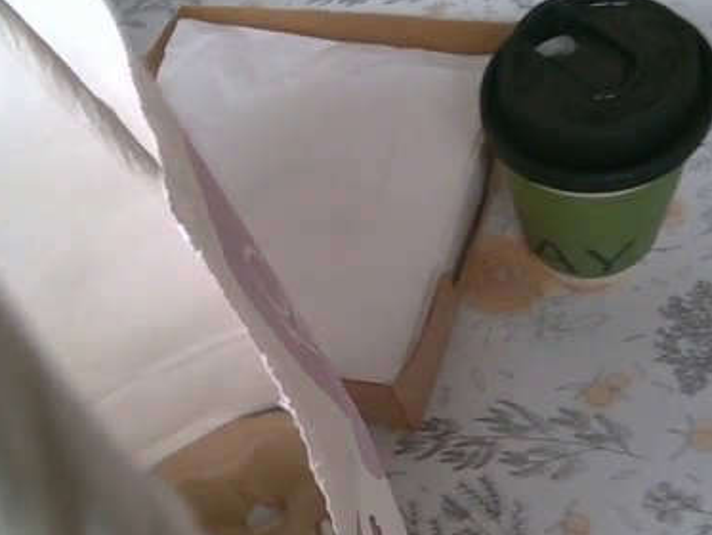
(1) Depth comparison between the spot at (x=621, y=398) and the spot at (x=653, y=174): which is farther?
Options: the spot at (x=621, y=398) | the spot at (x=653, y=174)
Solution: the spot at (x=621, y=398)
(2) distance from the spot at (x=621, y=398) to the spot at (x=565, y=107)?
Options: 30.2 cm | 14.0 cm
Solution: 14.0 cm
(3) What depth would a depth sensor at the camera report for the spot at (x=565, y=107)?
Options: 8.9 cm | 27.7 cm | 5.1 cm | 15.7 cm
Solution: 27.7 cm
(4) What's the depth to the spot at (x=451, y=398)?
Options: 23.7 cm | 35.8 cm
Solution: 35.8 cm
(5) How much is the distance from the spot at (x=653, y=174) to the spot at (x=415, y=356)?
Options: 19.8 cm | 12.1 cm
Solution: 12.1 cm
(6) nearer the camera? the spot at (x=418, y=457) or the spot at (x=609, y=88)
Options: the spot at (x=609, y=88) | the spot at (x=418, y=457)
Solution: the spot at (x=609, y=88)
